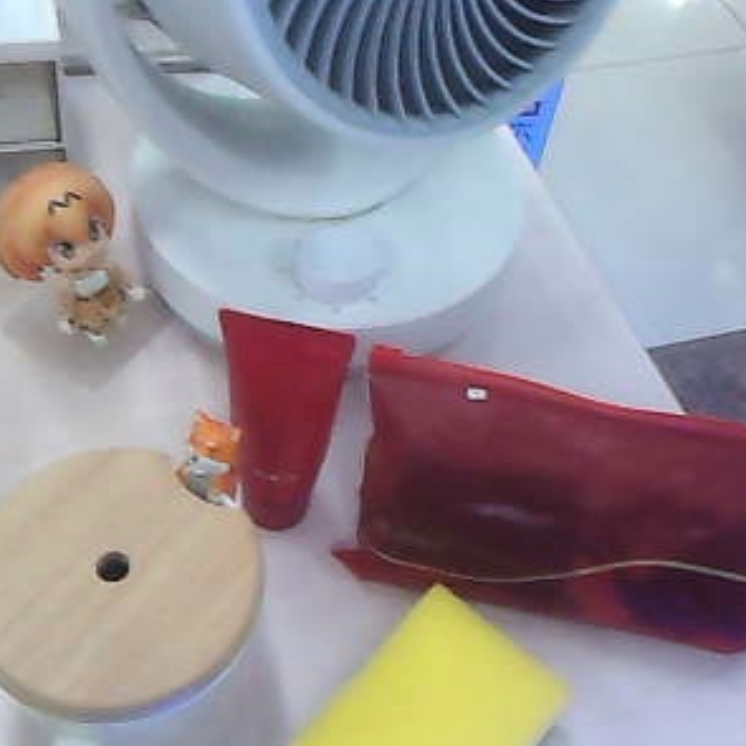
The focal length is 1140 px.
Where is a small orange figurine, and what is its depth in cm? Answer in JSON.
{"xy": [54, 208], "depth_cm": 50.2}
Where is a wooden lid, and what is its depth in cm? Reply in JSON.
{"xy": [112, 587], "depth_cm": 40.1}
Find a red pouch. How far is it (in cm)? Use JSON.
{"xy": [517, 491], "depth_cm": 46.8}
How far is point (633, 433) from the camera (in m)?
0.448
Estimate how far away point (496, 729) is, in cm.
43.3
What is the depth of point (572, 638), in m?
0.491
